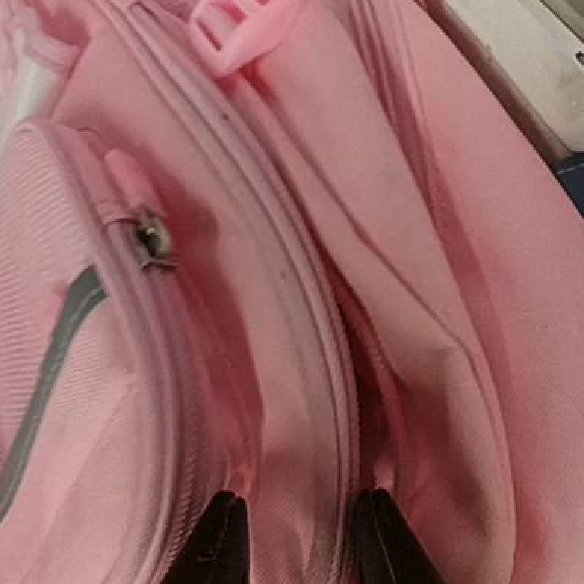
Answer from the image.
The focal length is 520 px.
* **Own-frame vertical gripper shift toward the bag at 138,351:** up
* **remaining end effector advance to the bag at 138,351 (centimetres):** 1.5
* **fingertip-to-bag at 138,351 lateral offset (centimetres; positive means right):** -3.4
